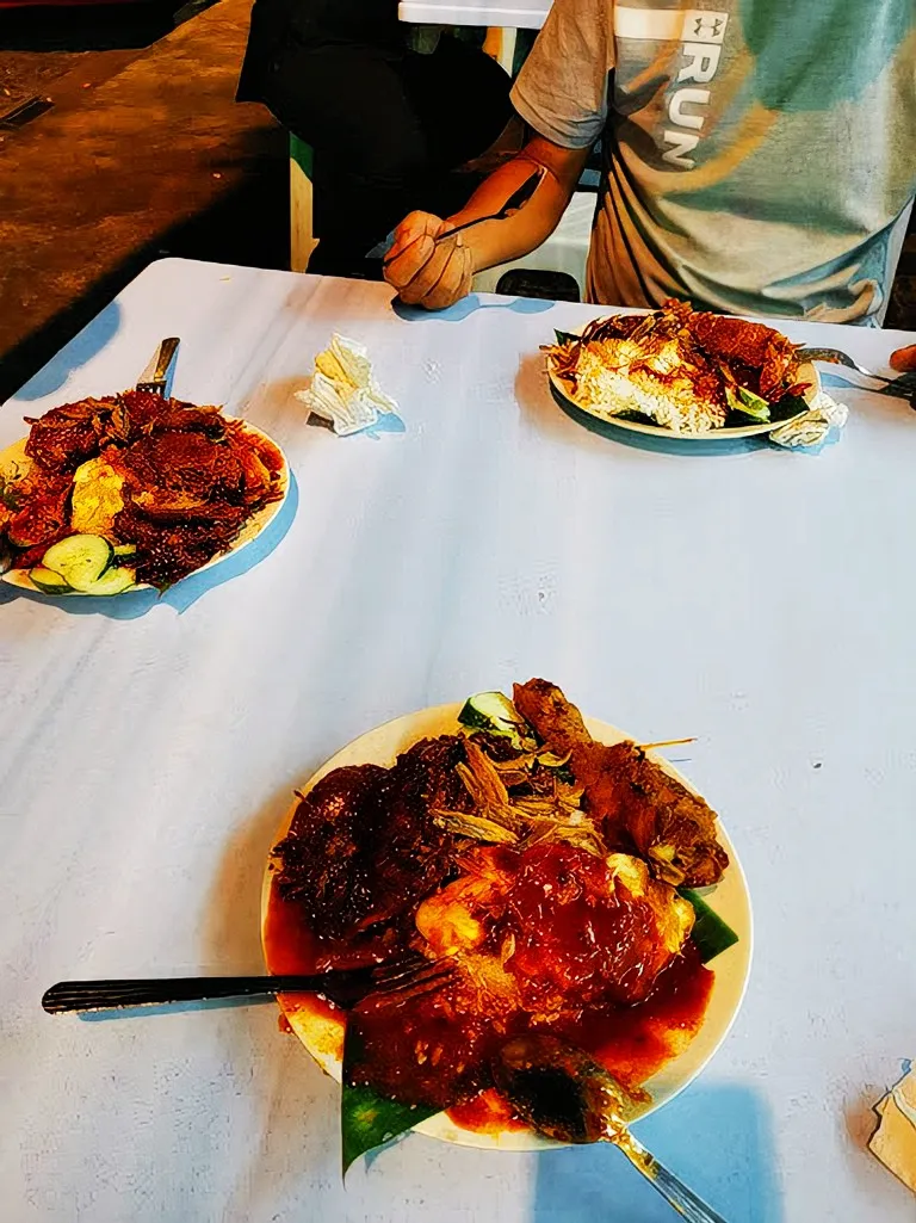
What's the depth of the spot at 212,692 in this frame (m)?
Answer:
0.817
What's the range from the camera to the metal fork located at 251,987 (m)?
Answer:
0.644
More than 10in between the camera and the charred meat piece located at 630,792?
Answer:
yes
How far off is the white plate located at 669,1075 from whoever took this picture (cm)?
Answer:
61.8
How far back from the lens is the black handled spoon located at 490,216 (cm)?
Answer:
121.8
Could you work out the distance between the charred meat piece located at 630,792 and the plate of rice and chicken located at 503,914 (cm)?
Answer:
9.7
